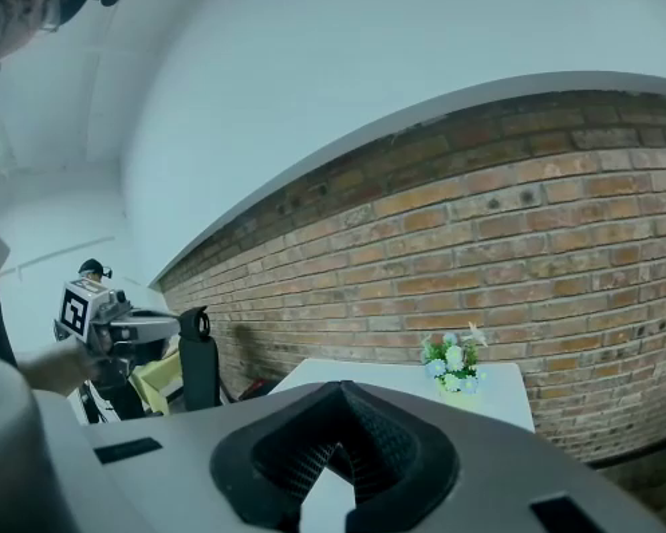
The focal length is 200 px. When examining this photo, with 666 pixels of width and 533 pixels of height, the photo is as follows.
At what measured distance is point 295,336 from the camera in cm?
87.8

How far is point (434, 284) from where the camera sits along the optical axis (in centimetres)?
52.5

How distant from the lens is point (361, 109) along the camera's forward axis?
0.383 meters

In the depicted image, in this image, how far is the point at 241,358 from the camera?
1.239m

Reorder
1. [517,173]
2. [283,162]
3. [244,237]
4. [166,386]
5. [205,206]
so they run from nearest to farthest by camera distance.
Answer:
[517,173] → [283,162] → [205,206] → [244,237] → [166,386]

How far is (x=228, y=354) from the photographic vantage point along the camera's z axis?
1.350 m

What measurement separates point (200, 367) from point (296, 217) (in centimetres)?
85.6

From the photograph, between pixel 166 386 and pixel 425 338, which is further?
pixel 166 386

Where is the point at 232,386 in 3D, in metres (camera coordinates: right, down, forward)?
(-0.913, 1.055, 1.532)

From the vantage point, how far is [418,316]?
1.858 ft

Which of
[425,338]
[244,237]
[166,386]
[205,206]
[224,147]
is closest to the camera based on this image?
[425,338]

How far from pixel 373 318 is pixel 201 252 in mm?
1128

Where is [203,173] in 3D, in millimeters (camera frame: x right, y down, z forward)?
(-539, -395, 737)

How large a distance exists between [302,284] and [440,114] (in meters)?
0.685

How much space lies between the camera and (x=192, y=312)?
2.917 ft

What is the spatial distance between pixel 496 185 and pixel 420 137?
22.5 centimetres

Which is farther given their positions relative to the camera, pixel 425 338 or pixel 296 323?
pixel 296 323

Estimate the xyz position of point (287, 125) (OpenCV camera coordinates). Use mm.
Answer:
(-123, -379, 485)

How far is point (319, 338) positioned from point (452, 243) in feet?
1.984

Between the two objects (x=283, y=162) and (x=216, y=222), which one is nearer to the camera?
(x=283, y=162)

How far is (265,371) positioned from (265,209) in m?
0.938

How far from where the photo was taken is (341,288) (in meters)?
0.691

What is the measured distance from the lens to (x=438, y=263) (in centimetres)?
50.8
